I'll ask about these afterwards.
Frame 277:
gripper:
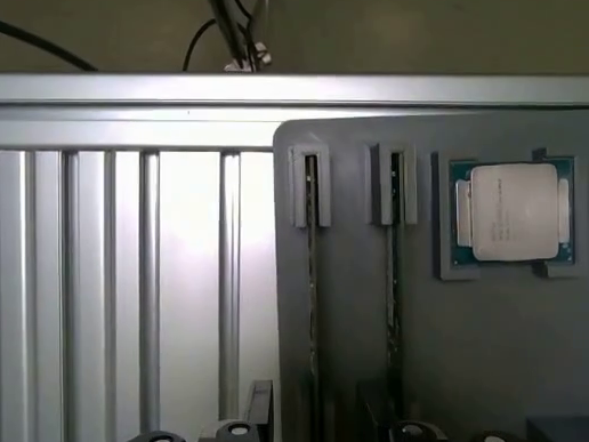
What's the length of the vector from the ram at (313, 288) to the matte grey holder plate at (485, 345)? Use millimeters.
Approx. 88 mm
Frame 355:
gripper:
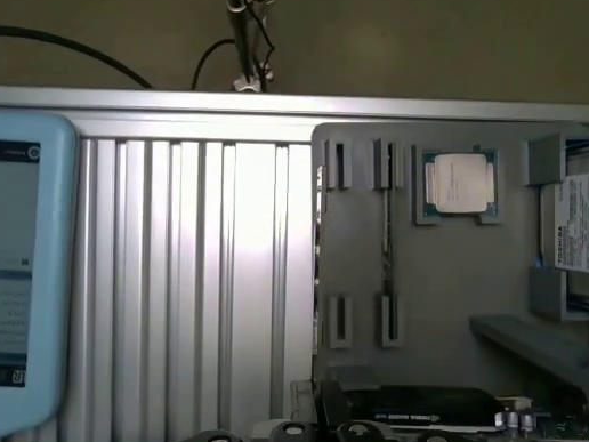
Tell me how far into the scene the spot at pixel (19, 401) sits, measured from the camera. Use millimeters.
Approx. 287 mm
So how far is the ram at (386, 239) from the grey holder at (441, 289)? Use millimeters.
Approx. 57 mm
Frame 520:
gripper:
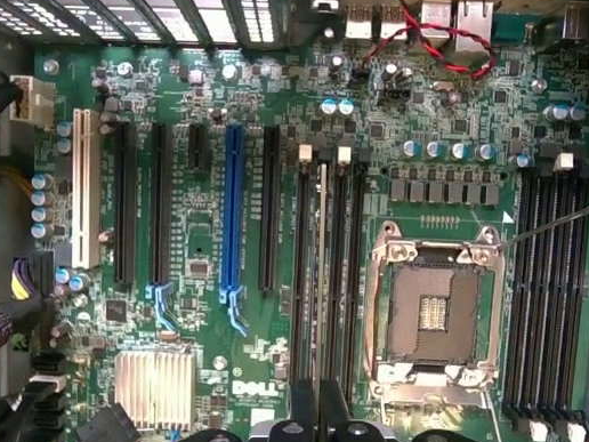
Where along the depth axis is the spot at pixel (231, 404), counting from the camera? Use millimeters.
Approx. 262 mm
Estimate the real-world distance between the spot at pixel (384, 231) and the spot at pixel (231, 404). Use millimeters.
Approx. 135 mm
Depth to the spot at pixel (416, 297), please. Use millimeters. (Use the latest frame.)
Approx. 257 mm
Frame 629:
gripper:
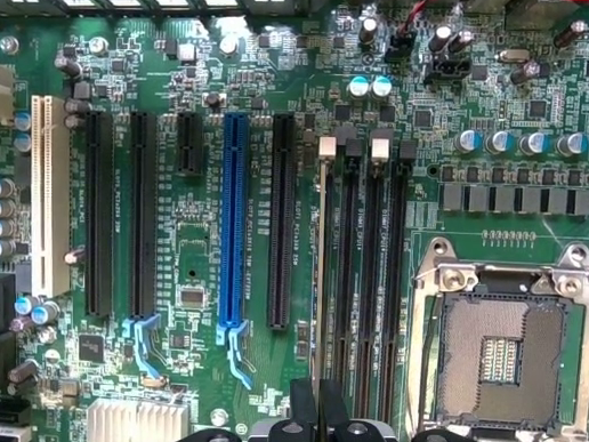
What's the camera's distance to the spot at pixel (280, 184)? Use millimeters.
Approx. 191 mm
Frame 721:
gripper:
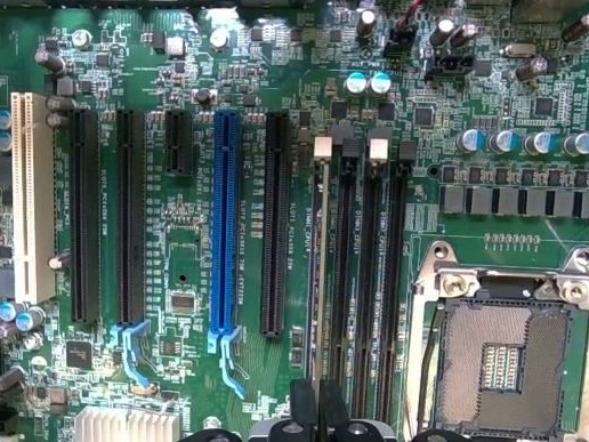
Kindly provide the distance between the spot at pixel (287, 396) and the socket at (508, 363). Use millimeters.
Approx. 94 mm
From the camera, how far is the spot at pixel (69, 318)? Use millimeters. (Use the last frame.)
Approx. 196 mm
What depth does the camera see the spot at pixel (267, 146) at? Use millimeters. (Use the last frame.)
Approx. 180 mm
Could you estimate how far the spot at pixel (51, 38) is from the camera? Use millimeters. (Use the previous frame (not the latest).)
Approx. 197 mm
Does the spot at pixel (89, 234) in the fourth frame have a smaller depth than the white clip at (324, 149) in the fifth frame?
No
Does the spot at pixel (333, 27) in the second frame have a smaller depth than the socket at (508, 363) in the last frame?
No
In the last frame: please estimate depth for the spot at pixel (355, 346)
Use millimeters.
Approx. 189 mm
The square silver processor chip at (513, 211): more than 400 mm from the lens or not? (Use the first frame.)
No
